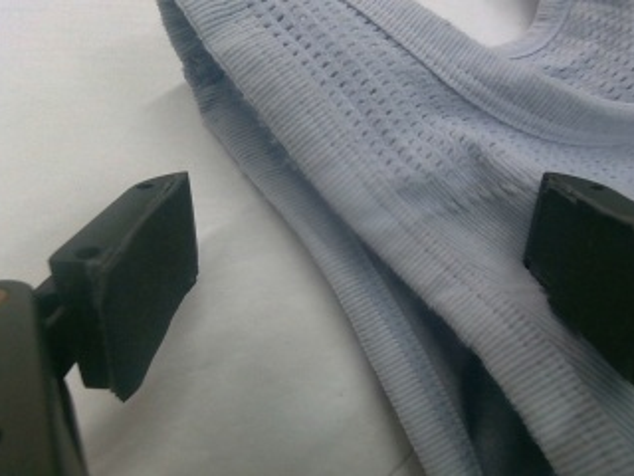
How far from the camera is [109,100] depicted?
0.422 ft

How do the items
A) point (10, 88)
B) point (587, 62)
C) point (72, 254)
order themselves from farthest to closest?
point (587, 62), point (10, 88), point (72, 254)

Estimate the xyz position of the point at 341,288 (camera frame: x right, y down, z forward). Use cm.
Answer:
(0.6, 1.2, 10.4)

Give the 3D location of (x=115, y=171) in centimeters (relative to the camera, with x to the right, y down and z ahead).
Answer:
(-5.6, -1.8, 12.1)

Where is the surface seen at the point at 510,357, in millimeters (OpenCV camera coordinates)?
(39, 24, 85)

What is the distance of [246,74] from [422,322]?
0.233ft

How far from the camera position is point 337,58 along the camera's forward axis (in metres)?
0.099

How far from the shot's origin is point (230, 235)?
120 mm

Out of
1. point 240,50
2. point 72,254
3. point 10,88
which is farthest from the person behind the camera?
point 10,88

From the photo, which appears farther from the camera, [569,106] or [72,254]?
[569,106]

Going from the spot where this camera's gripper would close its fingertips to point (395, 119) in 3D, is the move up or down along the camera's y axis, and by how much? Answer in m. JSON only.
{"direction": "up", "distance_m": 0.023}

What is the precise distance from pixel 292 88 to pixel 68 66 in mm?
78

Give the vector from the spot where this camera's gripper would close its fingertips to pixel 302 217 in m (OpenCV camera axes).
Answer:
(-0.013, -0.001, 0.002)

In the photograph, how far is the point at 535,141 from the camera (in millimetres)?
118

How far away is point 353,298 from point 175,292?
0.132 feet

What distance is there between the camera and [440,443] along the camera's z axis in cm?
9.3

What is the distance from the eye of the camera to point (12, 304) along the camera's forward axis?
6.5 cm

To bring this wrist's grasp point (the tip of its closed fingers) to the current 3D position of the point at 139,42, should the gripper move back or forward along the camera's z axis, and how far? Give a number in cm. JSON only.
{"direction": "forward", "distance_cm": 2.9}

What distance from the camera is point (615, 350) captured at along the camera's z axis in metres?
0.074

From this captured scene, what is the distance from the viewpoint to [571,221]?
0.085 meters

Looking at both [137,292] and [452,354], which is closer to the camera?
[137,292]

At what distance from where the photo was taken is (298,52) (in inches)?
3.89

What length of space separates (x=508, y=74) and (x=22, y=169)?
0.428 ft

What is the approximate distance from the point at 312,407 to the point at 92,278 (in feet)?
0.210

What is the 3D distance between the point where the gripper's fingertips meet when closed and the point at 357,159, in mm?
17

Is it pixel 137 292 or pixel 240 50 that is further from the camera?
pixel 240 50

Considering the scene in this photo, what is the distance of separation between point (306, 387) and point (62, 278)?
64 millimetres
